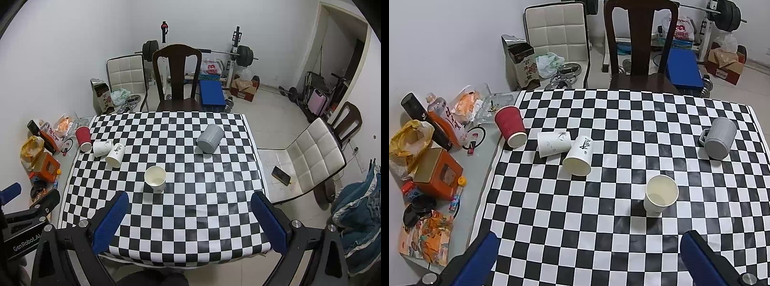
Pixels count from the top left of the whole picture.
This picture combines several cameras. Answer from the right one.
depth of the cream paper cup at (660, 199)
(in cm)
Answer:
47.9 cm
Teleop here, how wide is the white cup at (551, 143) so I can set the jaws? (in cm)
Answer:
6.5 cm
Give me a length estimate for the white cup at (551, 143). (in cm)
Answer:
9.7 cm
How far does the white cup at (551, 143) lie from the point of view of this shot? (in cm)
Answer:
60.2 cm
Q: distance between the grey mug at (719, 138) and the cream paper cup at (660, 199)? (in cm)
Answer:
26.7 cm
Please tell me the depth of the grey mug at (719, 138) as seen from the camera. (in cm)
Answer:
54.3 cm
